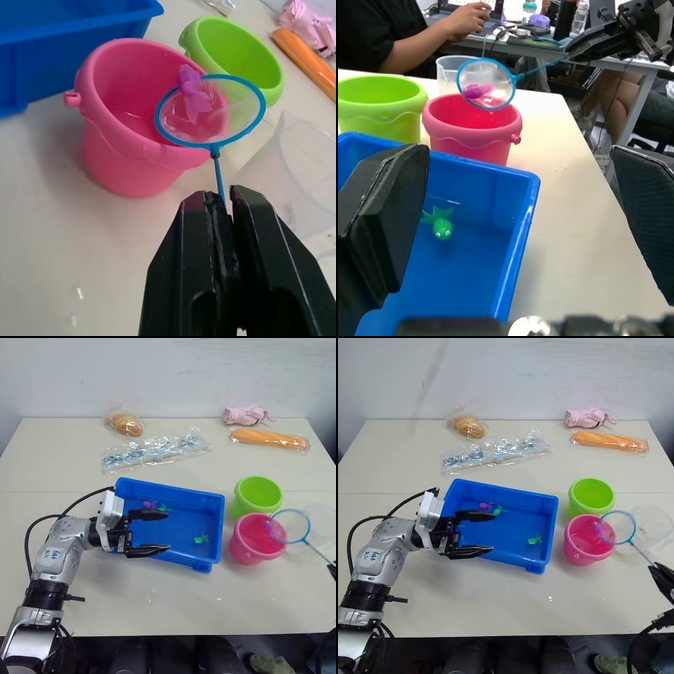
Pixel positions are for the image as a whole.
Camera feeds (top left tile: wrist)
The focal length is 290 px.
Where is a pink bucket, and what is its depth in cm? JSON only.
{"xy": [126, 110], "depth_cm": 27.4}
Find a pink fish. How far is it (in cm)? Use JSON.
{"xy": [193, 95], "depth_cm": 20.6}
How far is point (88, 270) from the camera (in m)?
0.207
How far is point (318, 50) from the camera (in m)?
0.655
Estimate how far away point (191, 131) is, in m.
0.198
